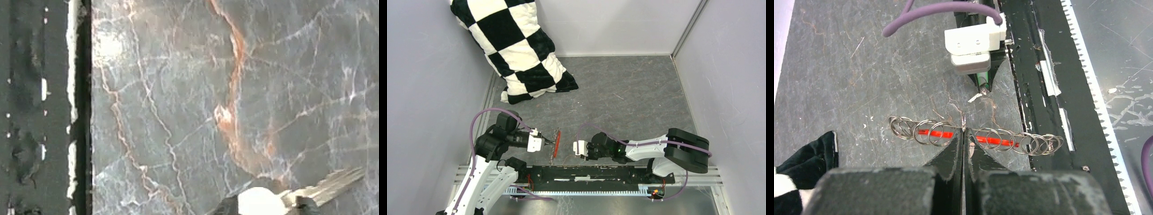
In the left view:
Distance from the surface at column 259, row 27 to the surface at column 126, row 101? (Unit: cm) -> I get 5.2 cm.
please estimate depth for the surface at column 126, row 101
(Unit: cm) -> 15.9 cm from the camera.
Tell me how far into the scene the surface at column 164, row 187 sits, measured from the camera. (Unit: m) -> Estimated at 0.156 m.
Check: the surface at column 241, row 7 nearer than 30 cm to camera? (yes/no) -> Yes
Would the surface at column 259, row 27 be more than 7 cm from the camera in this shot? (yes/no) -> Yes
